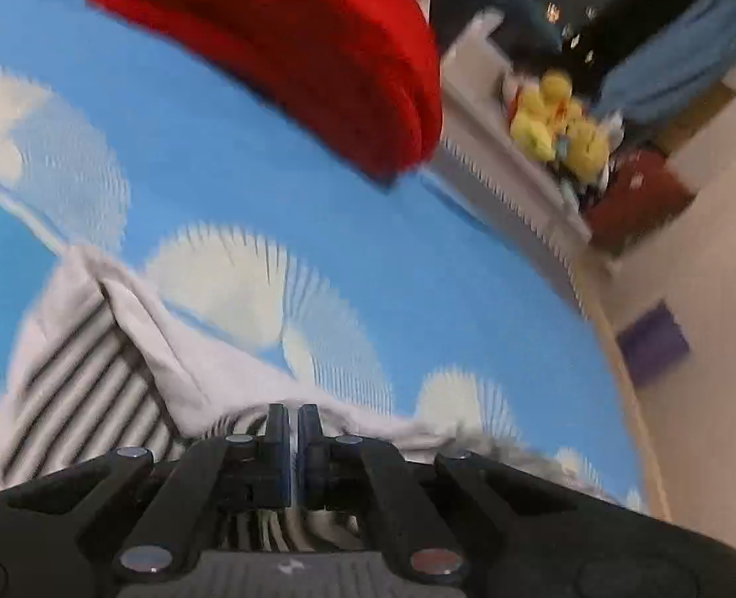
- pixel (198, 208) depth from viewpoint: 44.8 centimetres
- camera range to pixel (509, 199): 135.4 centimetres
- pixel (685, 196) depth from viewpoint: 127.2 centimetres
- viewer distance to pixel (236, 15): 56.5 centimetres
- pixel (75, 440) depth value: 23.4 centimetres
